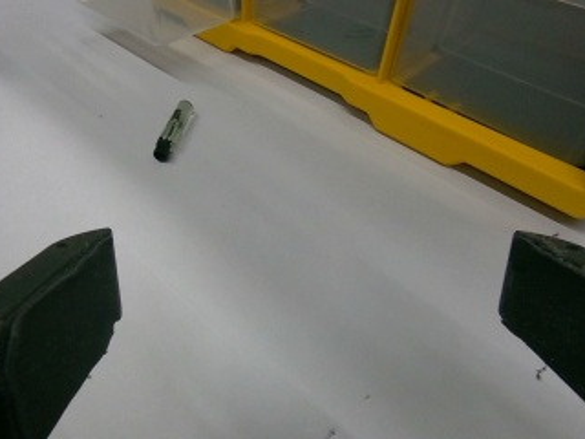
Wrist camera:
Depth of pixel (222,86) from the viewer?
27.7 centimetres
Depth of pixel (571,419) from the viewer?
14.0 centimetres
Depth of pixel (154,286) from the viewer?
16.4 centimetres
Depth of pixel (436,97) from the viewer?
22.5 centimetres
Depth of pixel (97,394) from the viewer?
13.3 centimetres
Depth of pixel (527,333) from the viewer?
8.9 centimetres
